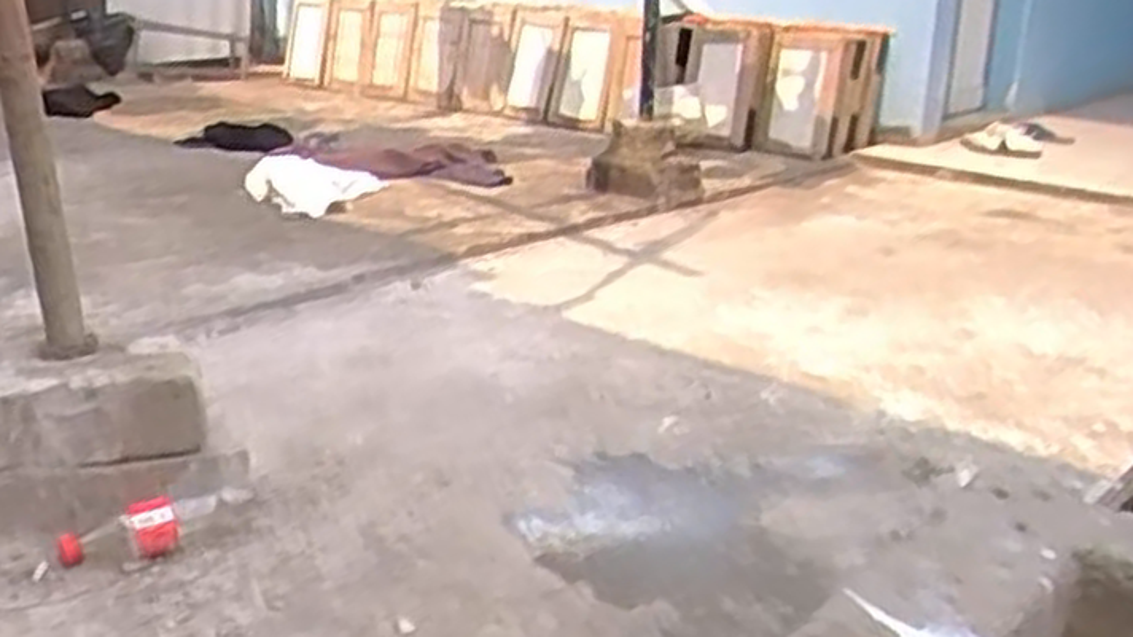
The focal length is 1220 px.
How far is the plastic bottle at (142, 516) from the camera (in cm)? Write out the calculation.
Endpoints: (57, 561), (250, 469)
Actual size ≈ 24.1 cm
Size in pixels = √((250 − 57)² + (561 − 469)²) = 214 px
Distance = focal length × actual size / size in pixels = 1220 × 24.1 / 214 = 137.4 cm
